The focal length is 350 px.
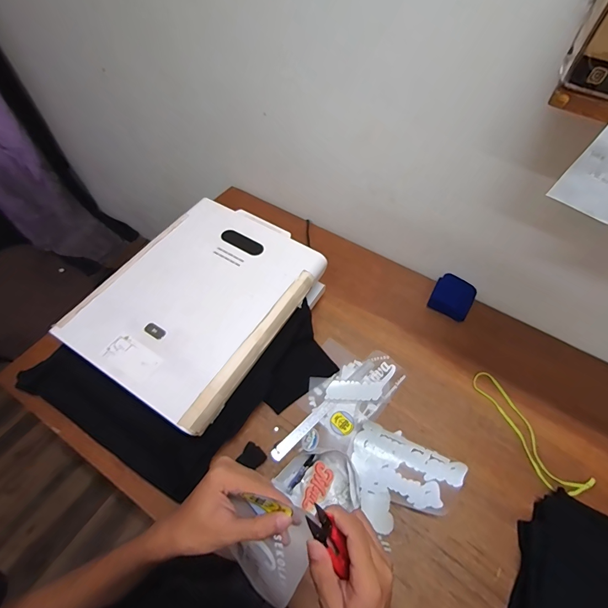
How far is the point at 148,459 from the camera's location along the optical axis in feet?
2.38

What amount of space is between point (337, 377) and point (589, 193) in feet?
2.02

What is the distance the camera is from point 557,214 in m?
0.87

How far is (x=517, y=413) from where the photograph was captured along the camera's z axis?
2.744ft

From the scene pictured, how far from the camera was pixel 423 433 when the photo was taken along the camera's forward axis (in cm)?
80.8

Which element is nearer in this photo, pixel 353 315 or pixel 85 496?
pixel 353 315

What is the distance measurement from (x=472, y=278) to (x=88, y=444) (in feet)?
3.59

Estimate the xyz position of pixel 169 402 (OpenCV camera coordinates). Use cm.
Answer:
(-25.3, 18.6, 65.2)

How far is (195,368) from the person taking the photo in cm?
69.2

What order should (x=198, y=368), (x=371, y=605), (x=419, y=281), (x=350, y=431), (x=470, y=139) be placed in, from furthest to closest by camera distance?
1. (x=419, y=281)
2. (x=470, y=139)
3. (x=350, y=431)
4. (x=198, y=368)
5. (x=371, y=605)

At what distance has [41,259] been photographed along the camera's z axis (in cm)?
124.1

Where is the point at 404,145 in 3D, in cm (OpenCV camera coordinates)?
(27.5, -43.4, 94.6)

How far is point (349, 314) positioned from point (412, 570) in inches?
23.03

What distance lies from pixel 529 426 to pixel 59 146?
2377 millimetres

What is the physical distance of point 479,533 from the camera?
2.322ft

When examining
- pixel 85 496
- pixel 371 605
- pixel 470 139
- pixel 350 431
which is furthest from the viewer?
pixel 85 496

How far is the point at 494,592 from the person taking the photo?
652 millimetres

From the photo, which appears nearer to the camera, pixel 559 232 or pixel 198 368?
pixel 198 368

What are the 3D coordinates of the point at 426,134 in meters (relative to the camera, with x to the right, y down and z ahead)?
(0.322, -0.447, 0.911)

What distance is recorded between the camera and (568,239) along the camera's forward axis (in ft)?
2.84

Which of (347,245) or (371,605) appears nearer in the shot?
(371,605)

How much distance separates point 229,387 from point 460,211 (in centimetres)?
79.5

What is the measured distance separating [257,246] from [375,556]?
2.295 feet
